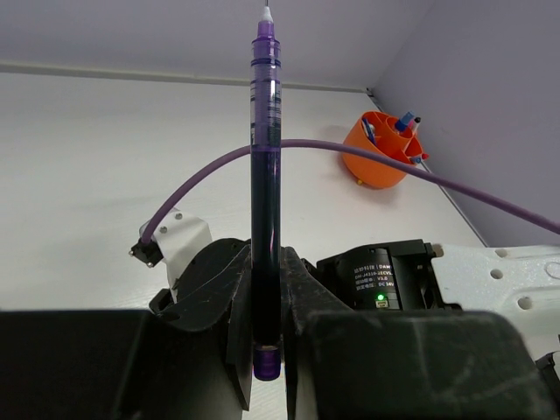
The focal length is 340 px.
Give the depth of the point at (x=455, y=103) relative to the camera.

It's about 820mm away.

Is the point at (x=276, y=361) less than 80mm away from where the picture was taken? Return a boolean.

False

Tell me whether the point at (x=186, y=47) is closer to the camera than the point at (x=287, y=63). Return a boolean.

True

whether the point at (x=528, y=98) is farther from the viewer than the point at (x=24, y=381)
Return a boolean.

True

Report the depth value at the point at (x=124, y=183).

Somewhere near 482mm.

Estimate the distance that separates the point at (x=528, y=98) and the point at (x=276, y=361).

Approximately 826mm.

